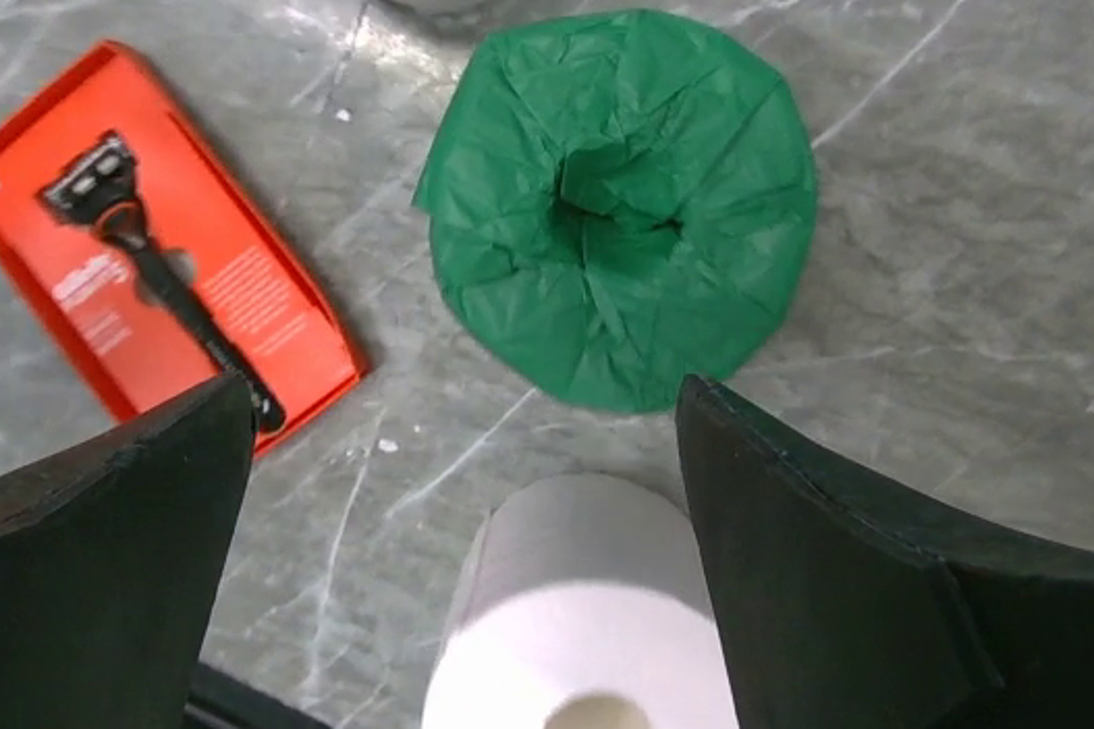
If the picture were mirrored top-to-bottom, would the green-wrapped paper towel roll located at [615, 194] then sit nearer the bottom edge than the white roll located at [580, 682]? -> yes
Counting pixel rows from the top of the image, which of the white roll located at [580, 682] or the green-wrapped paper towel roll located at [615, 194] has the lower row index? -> the green-wrapped paper towel roll
